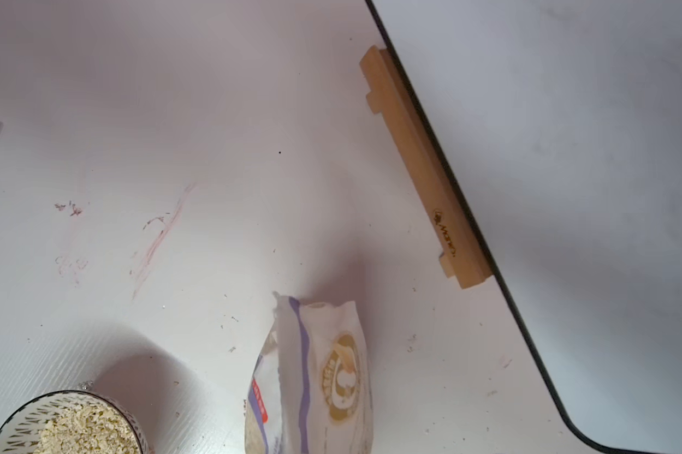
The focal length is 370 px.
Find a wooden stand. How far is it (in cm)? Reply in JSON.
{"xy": [463, 261], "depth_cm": 27.4}
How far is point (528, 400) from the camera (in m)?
0.32
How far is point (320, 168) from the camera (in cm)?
33.5
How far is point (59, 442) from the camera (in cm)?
28.7
